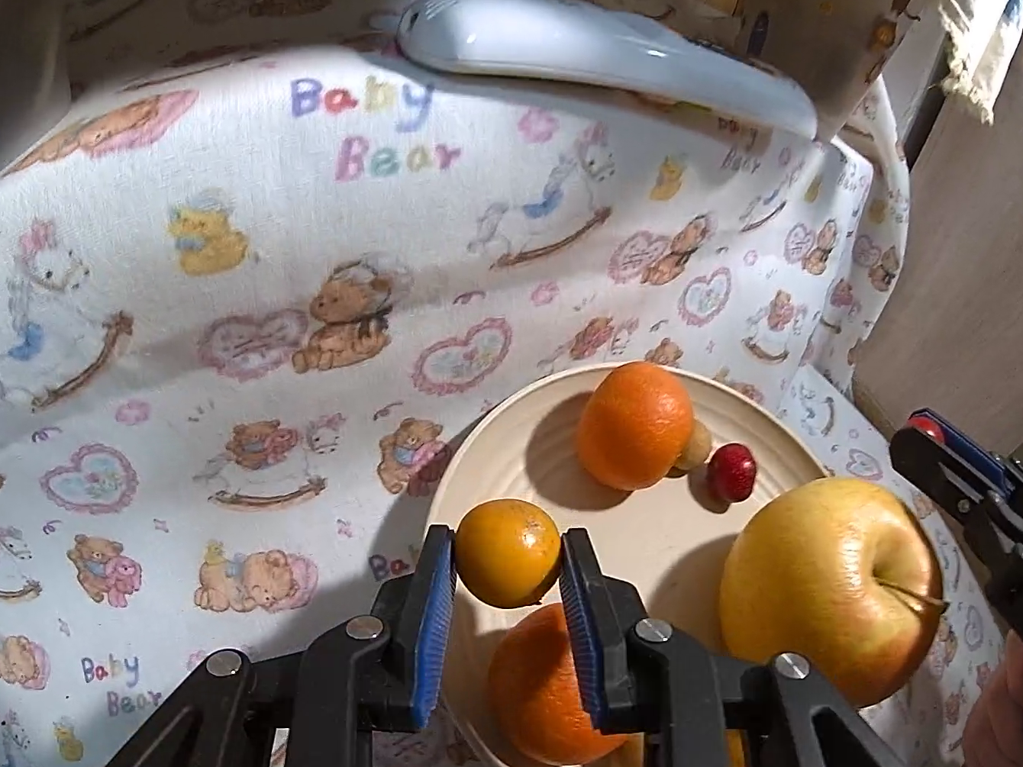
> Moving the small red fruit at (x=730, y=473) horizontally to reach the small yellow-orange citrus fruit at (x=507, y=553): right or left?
left
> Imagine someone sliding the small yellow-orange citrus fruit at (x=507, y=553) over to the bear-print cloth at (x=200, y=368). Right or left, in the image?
left
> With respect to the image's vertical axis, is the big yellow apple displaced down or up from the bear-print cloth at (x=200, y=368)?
down
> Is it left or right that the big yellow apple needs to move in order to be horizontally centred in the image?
left
